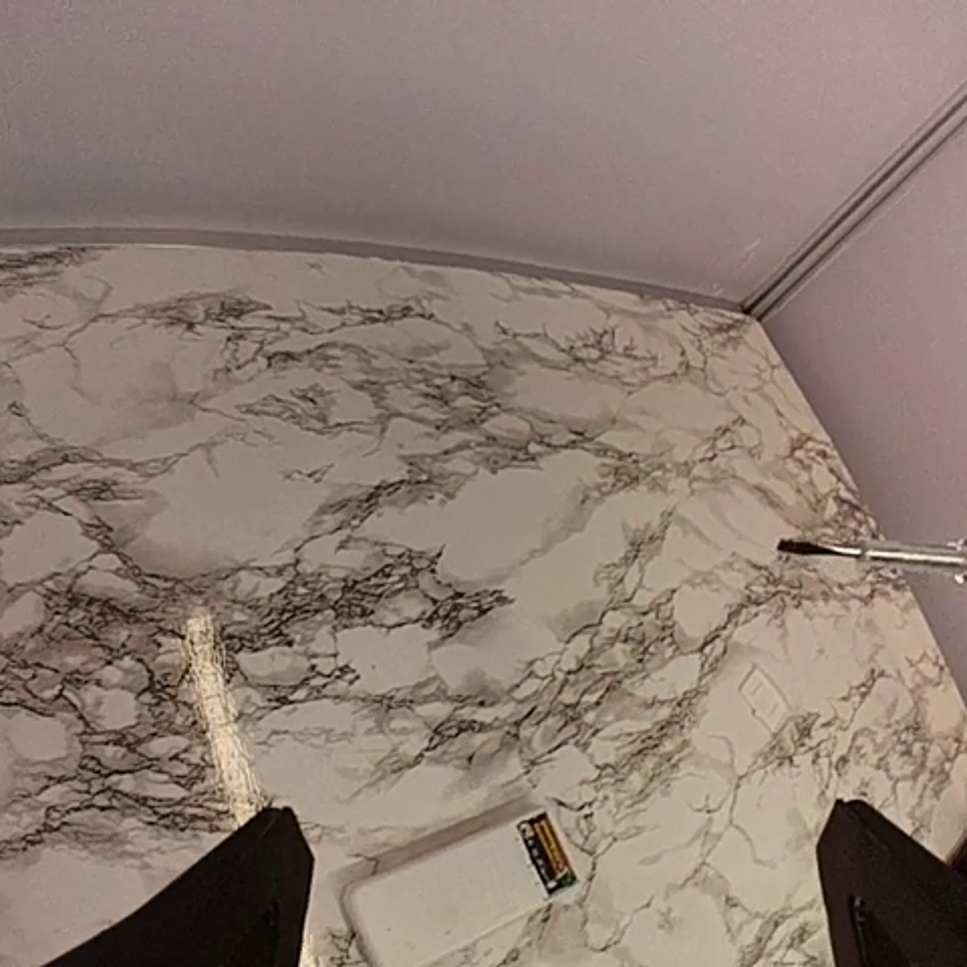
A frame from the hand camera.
Say whether the batteries is less than 50 centimetres from the pincer tips. Answer yes or no.
Answer:
yes
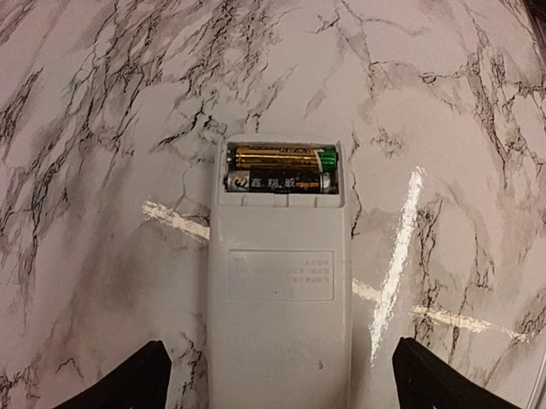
Say whether the white remote control is less than 1 centimetre from the pincer tips. Answer yes or no.
Answer:
no
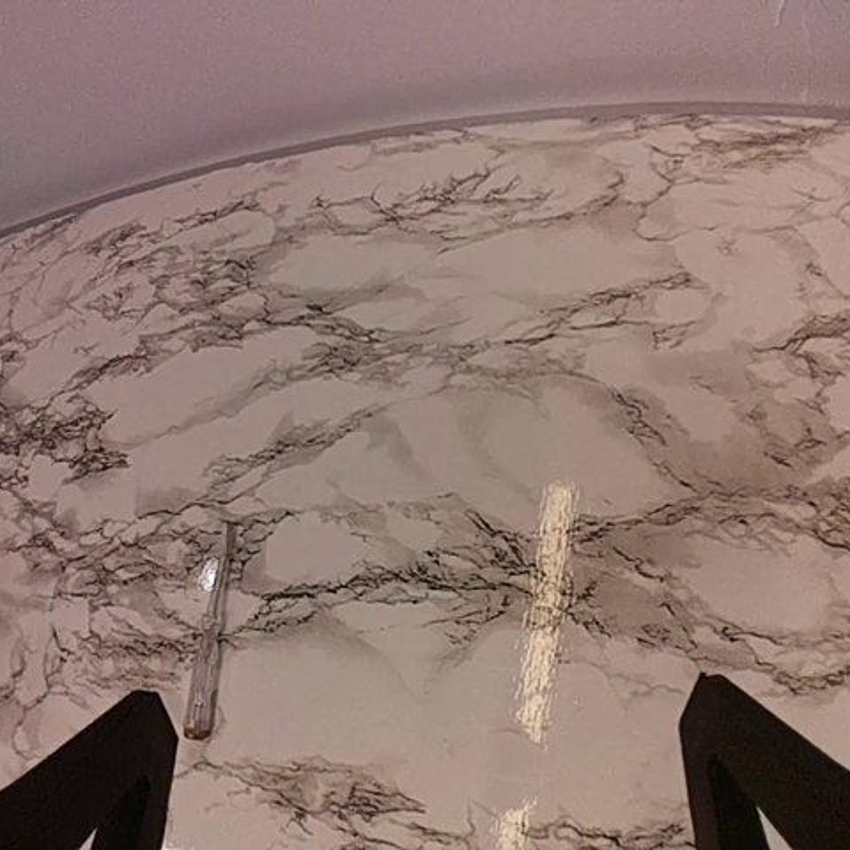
Say whether the rod is less than 50 centimetres from the pincer tips. Answer yes or no.
Answer:
yes
